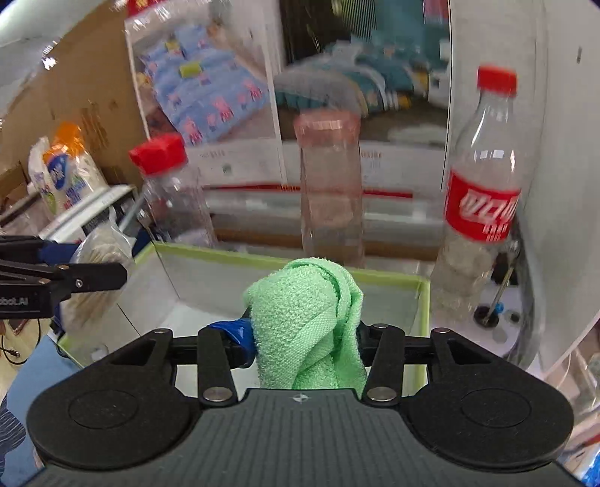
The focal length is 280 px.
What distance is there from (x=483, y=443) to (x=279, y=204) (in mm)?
291

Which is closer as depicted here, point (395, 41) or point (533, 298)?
point (533, 298)

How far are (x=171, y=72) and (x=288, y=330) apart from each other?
0.35 meters

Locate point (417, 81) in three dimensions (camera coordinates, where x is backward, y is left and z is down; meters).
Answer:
(-0.240, -0.121, -0.171)

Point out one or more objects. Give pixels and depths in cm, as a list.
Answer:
- green towel [307, 322]: 10.2 cm
- tray [423, 300]: 17.6 cm
- bottles [329, 187]: 22.1 cm

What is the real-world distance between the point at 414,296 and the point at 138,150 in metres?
0.29

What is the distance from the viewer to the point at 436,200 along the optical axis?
9.99 inches

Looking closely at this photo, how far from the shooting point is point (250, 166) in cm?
34.9

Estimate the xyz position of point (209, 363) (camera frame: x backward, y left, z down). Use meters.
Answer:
(-0.068, 0.025, 0.032)

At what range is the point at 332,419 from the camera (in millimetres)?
49

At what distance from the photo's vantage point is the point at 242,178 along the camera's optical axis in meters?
0.36

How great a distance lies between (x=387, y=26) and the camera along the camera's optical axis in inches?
8.23

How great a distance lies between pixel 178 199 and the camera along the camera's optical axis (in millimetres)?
276

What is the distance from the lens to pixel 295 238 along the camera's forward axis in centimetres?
32.5

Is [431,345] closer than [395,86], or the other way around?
[431,345]

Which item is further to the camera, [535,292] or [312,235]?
[312,235]

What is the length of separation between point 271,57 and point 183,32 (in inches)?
5.00

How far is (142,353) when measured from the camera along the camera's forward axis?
0.07 m
